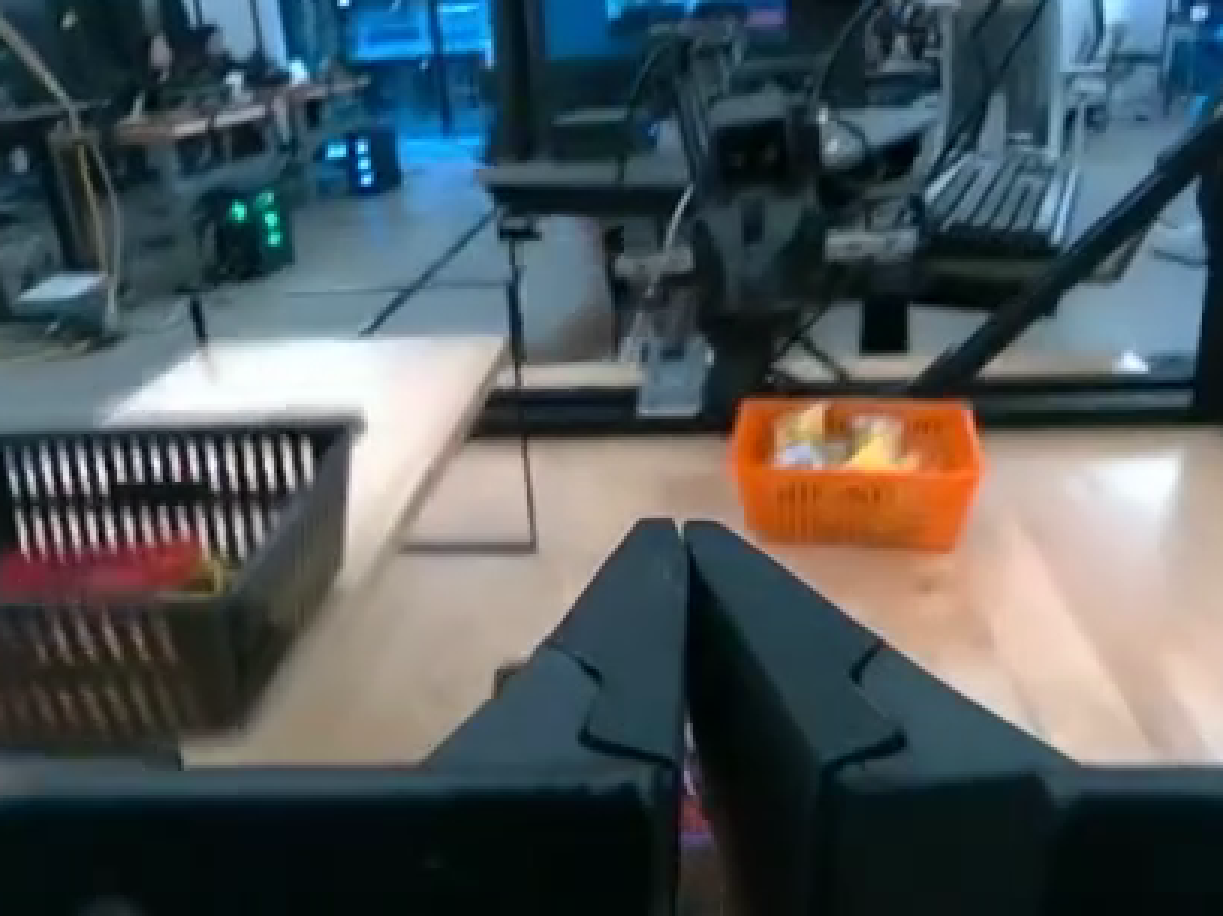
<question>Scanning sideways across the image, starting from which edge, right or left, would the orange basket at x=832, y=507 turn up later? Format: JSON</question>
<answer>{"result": "left"}</answer>
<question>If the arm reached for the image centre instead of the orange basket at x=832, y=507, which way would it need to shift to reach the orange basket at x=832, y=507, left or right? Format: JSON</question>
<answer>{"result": "right"}</answer>
